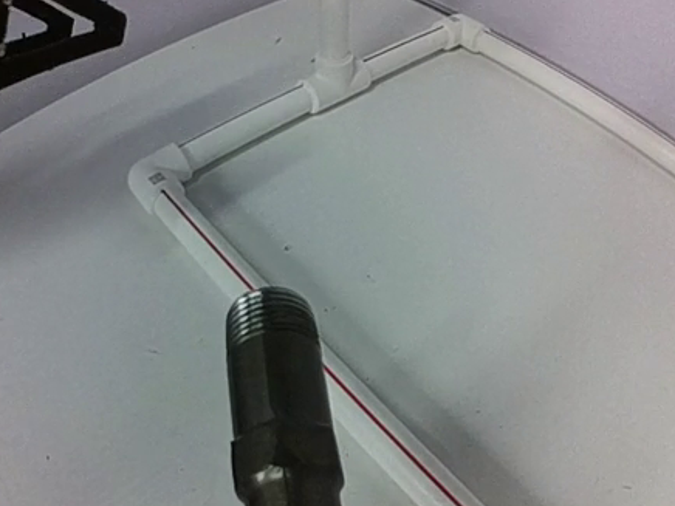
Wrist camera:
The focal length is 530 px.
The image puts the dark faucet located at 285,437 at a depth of 8.3 centimeters.
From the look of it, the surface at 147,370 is 31.8 centimeters from the camera.
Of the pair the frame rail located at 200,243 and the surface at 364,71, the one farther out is the surface at 364,71.
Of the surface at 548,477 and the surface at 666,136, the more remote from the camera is the surface at 666,136.
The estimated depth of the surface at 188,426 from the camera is 29.6 centimeters.
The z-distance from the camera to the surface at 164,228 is 39.3 centimeters.
